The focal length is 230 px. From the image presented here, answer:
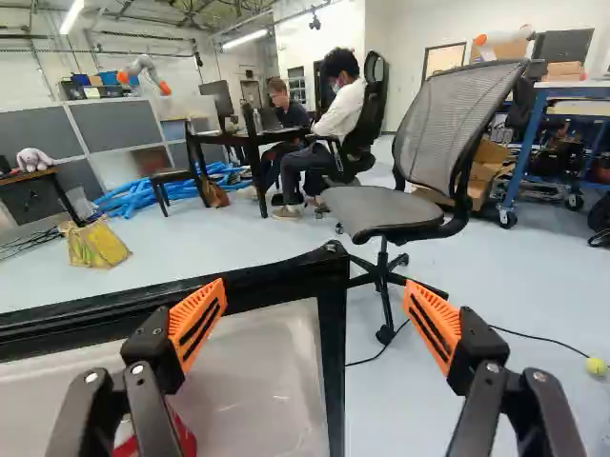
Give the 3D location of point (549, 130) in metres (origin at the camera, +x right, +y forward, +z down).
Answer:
(3.241, 3.056, -1.505)

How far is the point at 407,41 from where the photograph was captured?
5.70 metres

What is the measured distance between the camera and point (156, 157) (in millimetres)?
3067

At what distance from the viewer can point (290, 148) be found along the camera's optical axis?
2.62 meters

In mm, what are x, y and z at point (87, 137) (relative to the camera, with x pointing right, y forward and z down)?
(-2541, 2442, -1131)

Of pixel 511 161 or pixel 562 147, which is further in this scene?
pixel 511 161

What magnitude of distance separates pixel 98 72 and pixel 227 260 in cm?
798.6

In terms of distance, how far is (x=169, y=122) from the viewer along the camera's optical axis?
3082 millimetres

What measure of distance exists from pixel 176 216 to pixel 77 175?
3.973ft

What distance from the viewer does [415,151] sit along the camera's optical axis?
1.06m

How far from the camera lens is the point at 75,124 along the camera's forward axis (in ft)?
7.67

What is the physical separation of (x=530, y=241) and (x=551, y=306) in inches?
27.25

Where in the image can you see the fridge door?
(272, 372)

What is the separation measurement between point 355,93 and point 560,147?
5.125 ft

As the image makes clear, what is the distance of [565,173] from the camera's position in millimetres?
1529

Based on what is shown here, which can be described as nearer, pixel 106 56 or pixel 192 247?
pixel 192 247

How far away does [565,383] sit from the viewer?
2.627 ft

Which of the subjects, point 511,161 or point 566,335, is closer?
point 566,335
